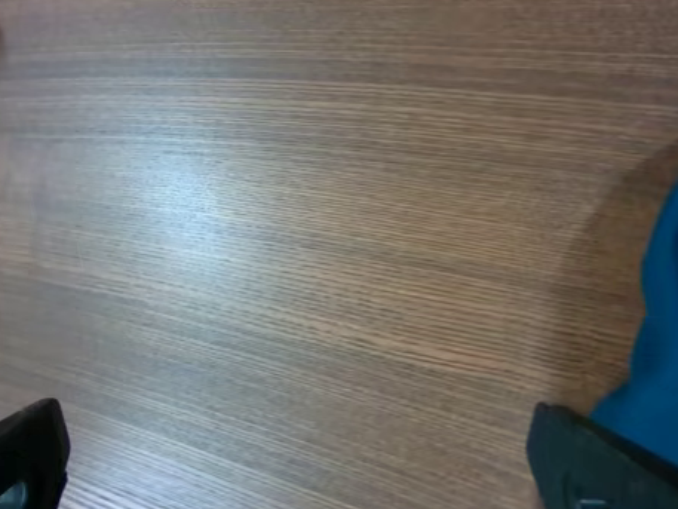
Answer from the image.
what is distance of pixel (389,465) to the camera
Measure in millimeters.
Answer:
Pixel (389,465) sits about 258 millimeters away.
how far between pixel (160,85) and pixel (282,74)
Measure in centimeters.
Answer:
8.9 centimeters or so.
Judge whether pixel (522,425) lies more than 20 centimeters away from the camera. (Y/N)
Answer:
Y
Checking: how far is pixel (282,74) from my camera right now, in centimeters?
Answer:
It's about 29.5 centimeters away.
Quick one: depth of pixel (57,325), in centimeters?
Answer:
Somewhere near 32.3 centimeters.
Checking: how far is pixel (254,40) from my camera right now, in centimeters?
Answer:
About 30.2 centimeters.
